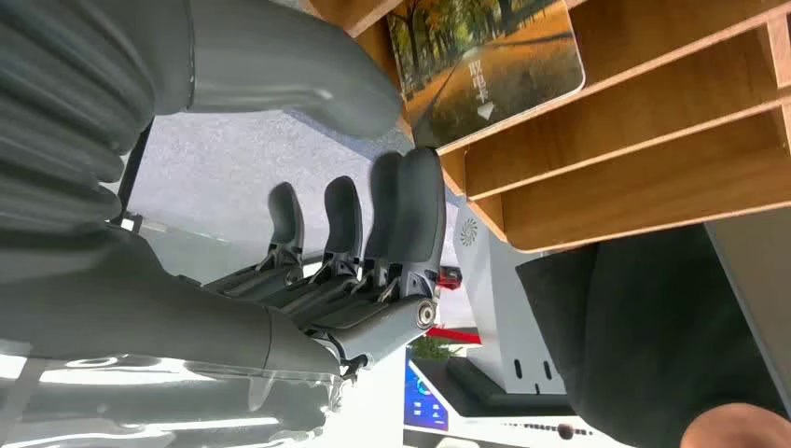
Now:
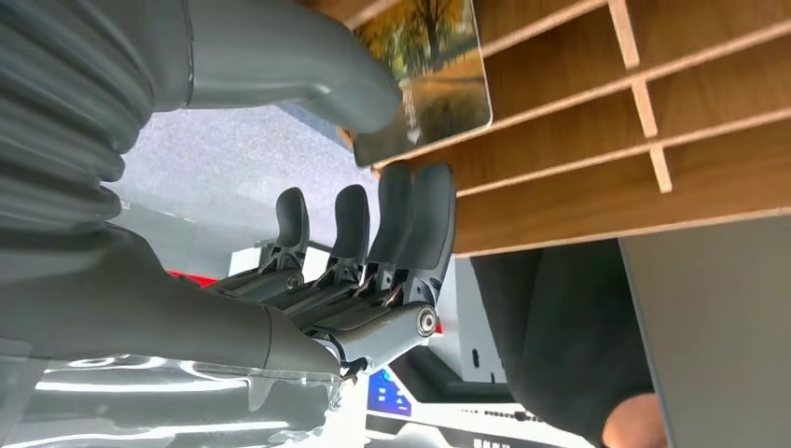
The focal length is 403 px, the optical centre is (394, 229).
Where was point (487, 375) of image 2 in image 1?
[531, 386]
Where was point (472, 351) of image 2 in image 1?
[514, 361]
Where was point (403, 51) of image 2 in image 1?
[467, 18]
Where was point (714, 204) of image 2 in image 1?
out of view
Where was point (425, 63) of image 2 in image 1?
[495, 26]
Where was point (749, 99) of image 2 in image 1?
out of view
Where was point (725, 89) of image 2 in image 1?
out of view
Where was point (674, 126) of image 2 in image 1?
out of view
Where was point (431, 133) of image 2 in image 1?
[507, 107]
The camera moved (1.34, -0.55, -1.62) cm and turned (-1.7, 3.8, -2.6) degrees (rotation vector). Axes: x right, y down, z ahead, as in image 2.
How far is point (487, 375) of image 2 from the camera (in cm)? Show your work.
In image 1: (531, 386)
Lens distortion: small
Corrected for the turn = (531, 386) rotated by (1.7, -3.8, 2.6) degrees = (494, 375)
Disparity in x = 494 − 487 = 7 px, too small to triangulate
Estimated depth ≈ 100.2 cm
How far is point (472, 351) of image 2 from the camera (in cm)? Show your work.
In image 1: (514, 361)
Lens distortion: small
Corrected for the turn = (514, 361) rotated by (1.7, -3.8, 2.6) degrees = (479, 350)
Disparity in x = 479 − 472 = 7 px, too small to triangulate
Estimated depth ≈ 102.3 cm
